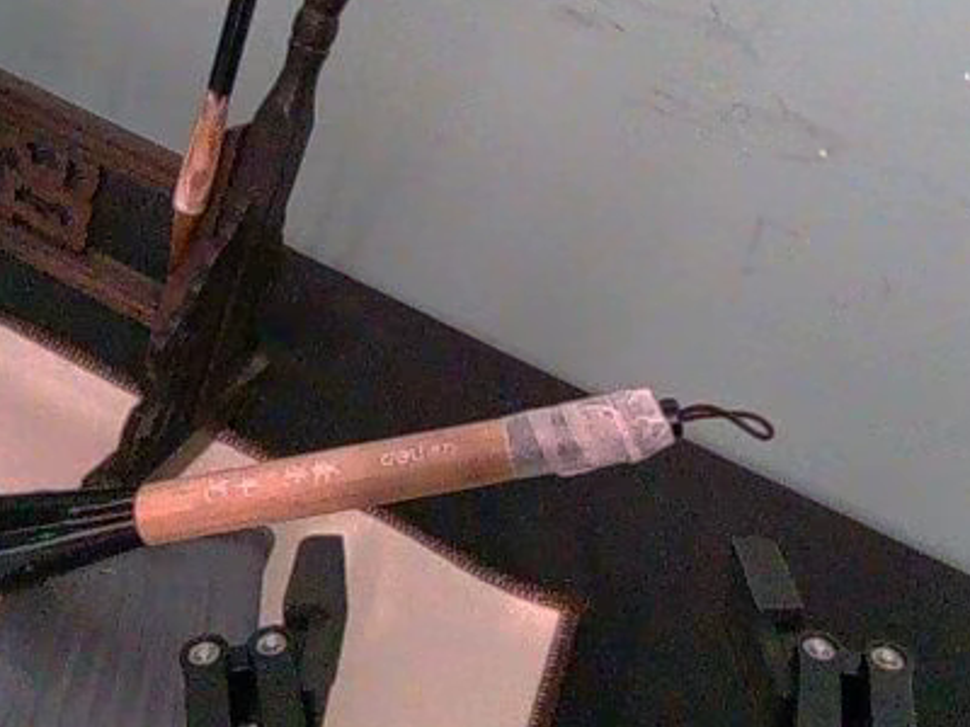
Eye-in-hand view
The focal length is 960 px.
Q: The brush handle located at (x=583, y=434) width? (in cm) Number only.
A: 1.2
Q: how long is the thing, the brush handle located at (x=583, y=434)
(in cm) Number only.
A: 11.4
Q: So how far away from us is the brush handle located at (x=583, y=434) in this picture? (in cm) Number only.
A: 19.7
